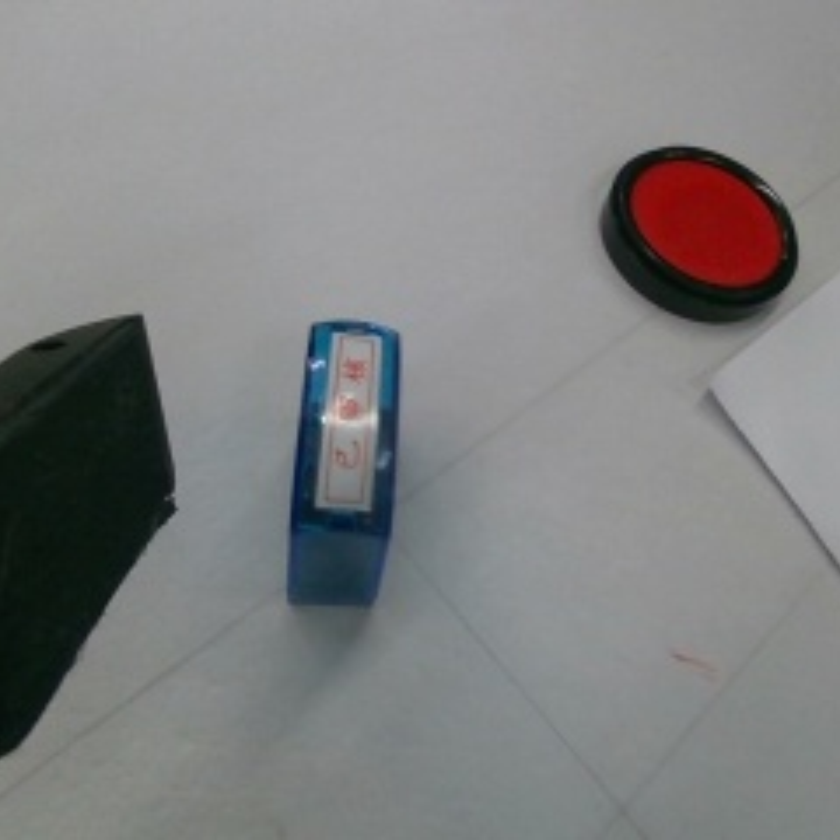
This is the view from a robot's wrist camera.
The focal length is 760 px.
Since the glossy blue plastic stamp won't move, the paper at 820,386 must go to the left in the image to meet it.
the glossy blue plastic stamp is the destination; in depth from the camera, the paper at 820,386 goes closer
